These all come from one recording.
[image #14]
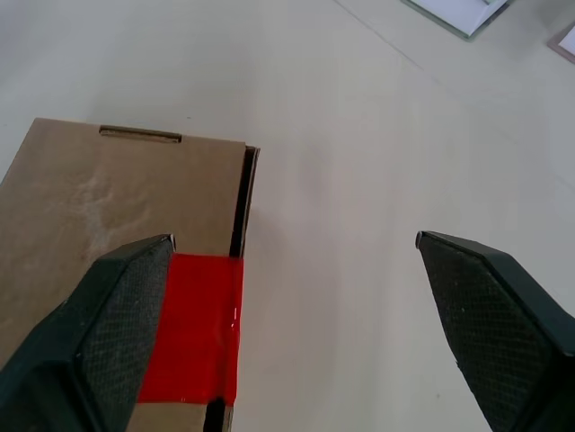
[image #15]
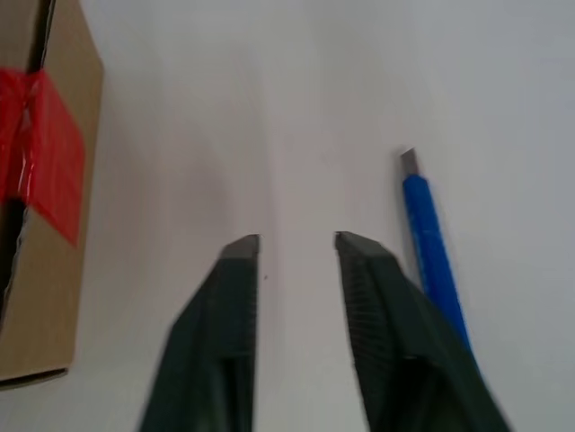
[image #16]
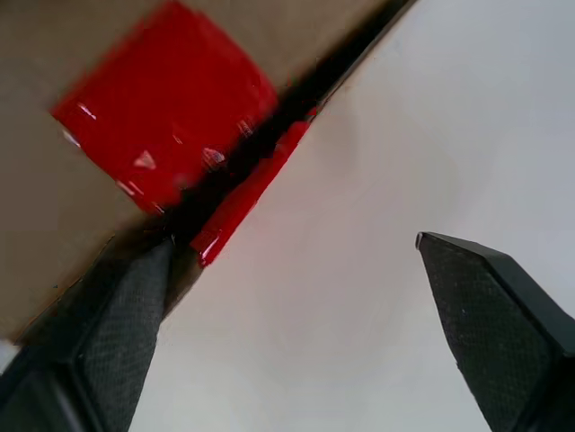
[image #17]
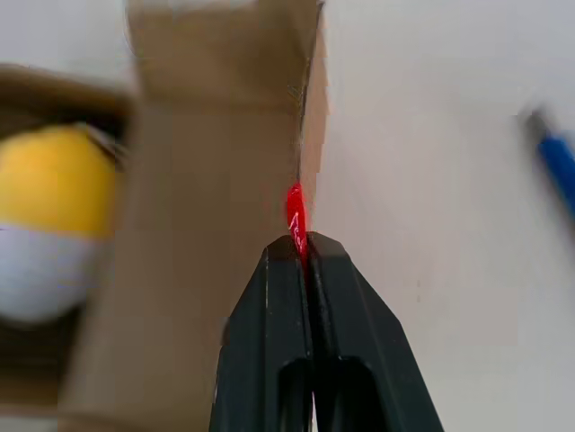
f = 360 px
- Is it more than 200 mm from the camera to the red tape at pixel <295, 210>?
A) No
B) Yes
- A
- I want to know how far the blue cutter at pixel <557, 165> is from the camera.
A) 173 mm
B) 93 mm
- A
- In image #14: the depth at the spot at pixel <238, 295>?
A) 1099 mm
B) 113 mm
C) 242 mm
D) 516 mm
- B
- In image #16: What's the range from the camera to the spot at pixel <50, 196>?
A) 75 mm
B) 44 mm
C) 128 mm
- A
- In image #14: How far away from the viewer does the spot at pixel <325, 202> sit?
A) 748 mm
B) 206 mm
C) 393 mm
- B
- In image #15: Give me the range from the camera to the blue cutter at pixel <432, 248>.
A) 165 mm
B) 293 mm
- A
